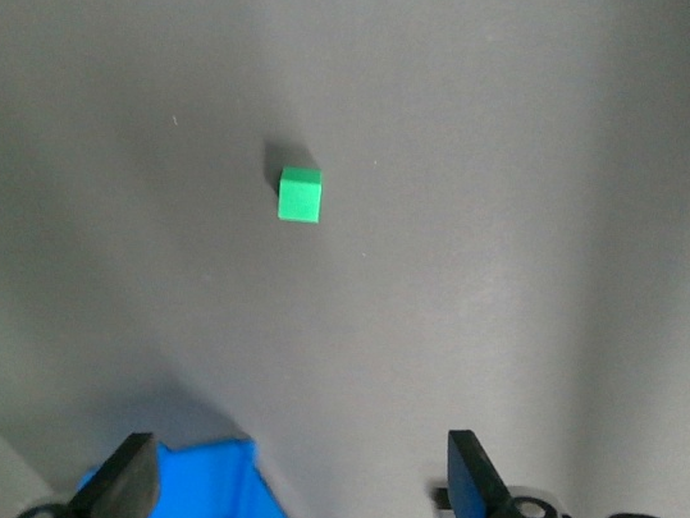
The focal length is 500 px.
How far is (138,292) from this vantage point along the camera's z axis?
20.36 inches

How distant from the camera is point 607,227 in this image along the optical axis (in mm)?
487

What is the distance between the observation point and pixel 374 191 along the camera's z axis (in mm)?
464

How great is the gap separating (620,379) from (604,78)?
0.360 m

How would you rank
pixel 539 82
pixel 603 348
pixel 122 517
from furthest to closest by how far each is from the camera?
pixel 603 348
pixel 539 82
pixel 122 517

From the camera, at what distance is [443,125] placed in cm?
43.5

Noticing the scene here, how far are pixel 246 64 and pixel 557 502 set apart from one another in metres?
0.714

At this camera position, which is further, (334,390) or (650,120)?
(334,390)

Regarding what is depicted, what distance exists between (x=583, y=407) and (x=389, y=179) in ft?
1.297

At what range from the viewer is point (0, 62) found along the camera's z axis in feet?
1.316

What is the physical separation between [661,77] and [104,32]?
1.488 feet

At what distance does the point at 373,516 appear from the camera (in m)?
0.725

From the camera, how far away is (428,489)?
694 millimetres

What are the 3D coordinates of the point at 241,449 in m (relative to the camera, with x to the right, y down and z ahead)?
(-0.132, 0.243, 0.618)

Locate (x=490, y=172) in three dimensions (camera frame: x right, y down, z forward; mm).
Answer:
(133, -79, 457)

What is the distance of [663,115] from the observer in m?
0.433

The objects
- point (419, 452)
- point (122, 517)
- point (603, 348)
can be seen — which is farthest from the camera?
point (419, 452)

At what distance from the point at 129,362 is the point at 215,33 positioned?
375mm

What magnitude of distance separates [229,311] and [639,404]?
51.3 cm

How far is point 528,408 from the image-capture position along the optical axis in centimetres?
61.4

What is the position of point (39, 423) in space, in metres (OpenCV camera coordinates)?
(-0.391, 0.211, 0.614)

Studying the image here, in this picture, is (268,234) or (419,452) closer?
(268,234)

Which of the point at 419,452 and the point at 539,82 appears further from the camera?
the point at 419,452
